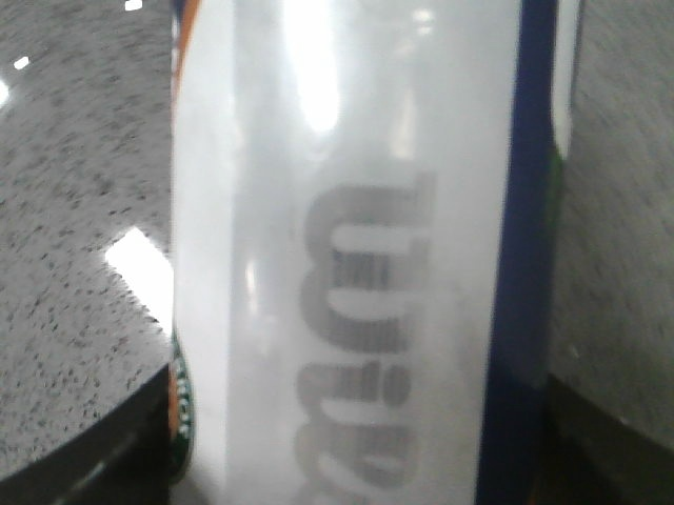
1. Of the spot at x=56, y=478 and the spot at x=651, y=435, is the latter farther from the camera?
yep
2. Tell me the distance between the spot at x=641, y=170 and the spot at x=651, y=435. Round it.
approx. 4 in
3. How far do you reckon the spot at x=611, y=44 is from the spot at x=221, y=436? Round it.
approx. 10 in
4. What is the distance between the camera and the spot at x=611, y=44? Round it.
approx. 9 in
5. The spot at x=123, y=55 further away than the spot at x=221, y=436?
yep
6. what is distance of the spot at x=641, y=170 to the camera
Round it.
approx. 9 in
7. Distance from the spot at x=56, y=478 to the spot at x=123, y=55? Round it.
approx. 9 in
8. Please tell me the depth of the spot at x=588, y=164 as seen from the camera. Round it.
approx. 9 in
